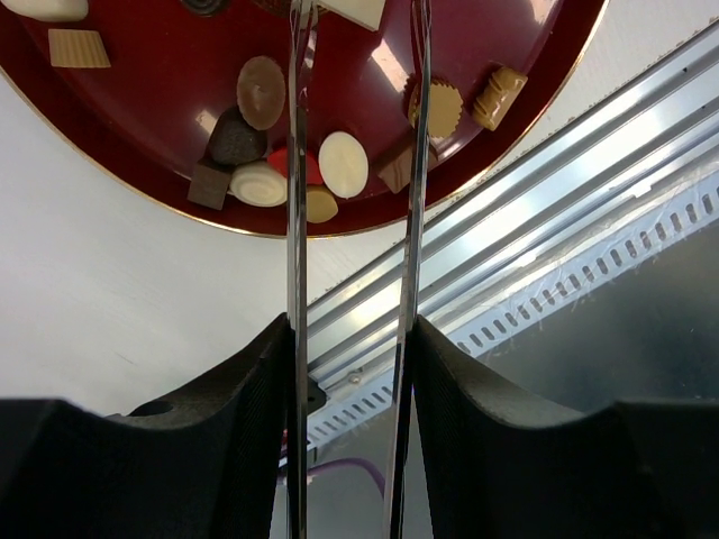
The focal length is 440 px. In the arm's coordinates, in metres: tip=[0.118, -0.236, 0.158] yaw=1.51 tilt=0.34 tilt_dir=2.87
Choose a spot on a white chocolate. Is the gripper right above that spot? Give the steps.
White chocolate: at (343, 156)
Where the gripper would land: (336, 190)
Error right in the picture ≈ 0.004 m
Error up in the picture ≈ 0.020 m
Picture right, in the arm's axes = (cos(yaw), sin(yaw)) = (cos(1.51), sin(1.51)) = (0.061, 0.998)
Picture up, in the arm's axes = (-sin(yaw), cos(yaw)) = (-0.998, 0.061)
Move = error right * picture right + error up * picture up = 0.004 * (0.061, 0.998) + 0.020 * (-0.998, 0.061) = (-0.020, 0.005) m
New position = tip + move = (0.118, -0.236) + (-0.020, 0.005) = (0.098, -0.231) m
Length of the move = sqrt((-0.020)^2 + 0.005^2) = 0.021 m
Lined up (within 0.02 m)? 0.021 >= 0.02, so no
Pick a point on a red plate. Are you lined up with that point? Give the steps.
Red plate: at (140, 115)
Where the gripper would land: (336, 190)
Error right in the picture ≈ -0.108 m
Error up in the picture ≈ 0.042 m
Picture right, in the arm's axes = (cos(yaw), sin(yaw)) = (cos(1.51), sin(1.51)) = (0.061, 0.998)
Picture up, in the arm's axes = (-sin(yaw), cos(yaw)) = (-0.998, 0.061)
Move = error right * picture right + error up * picture up = -0.108 * (0.061, 0.998) + 0.042 * (-0.998, 0.061) = (-0.049, -0.105) m
New position = tip + move = (0.118, -0.236) + (-0.049, -0.105) = (0.069, -0.341) m
Length of the move = sqrt((-0.049)^2 + (-0.105)^2) = 0.116 m
Lined up (within 0.02 m)? 0.116 >= 0.02, so no
